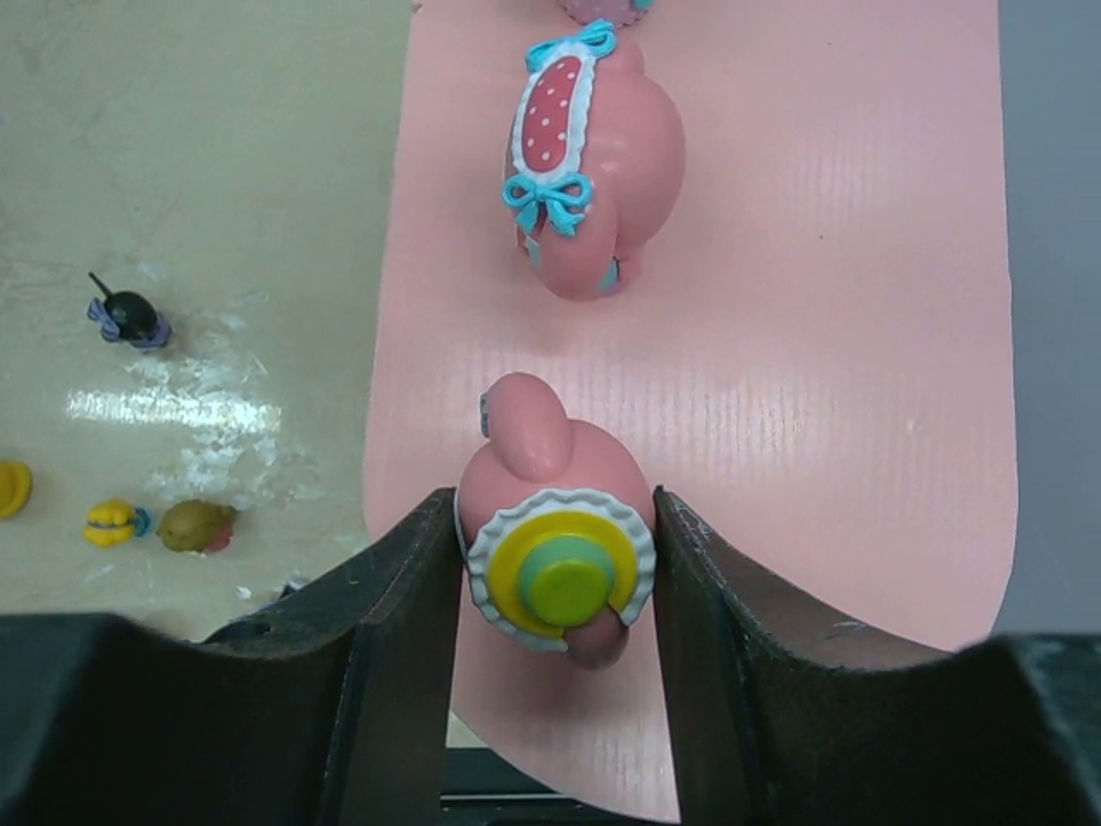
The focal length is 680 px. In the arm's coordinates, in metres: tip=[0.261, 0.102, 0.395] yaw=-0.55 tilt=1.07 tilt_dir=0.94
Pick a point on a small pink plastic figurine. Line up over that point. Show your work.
Small pink plastic figurine: pixel (553, 499)
Where the gripper would land: (558, 505)
Offset right in the image ≈ -0.005 m
Offset up in the image ≈ -0.002 m
Image right, in the arm's axes = (cos(yaw), sin(yaw)) = (cos(-0.55), sin(-0.55)) = (0.853, -0.523)
Image up, in the arm's axes = (-sin(yaw), cos(yaw)) = (0.523, 0.853)
Move = offset right × image right + offset up × image up = -0.005 × (0.853, -0.523) + (-0.002) × (0.523, 0.853) = (-0.005, 0.001) m
Target = tip + move = (0.261, 0.102) + (-0.005, 0.001) = (0.256, 0.103) m
Distance to move = √((-0.005)² + 0.001²) = 0.005 m
Lined up to begin with (within 0.02 m)? 0.005 < 0.02, so yes
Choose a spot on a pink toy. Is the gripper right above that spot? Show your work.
Pink toy: pixel (594, 162)
Where the gripper would land: (558, 505)
Offset right in the image ≈ 0.003 m
Offset up in the image ≈ 0.063 m
Image right, in the arm's axes = (cos(yaw), sin(yaw)) = (cos(-0.55), sin(-0.55)) = (0.853, -0.523)
Image up, in the arm's axes = (-sin(yaw), cos(yaw)) = (0.523, 0.853)
Move = offset right × image right + offset up × image up = 0.003 × (0.853, -0.523) + 0.063 × (0.523, 0.853) = (0.036, 0.052) m
Target = tip + move = (0.261, 0.102) + (0.036, 0.052) = (0.297, 0.154) m
Distance to move = √(0.036² + 0.052²) = 0.063 m
Lined up (within 0.02 m)? 0.063 ≥ 0.02, so no
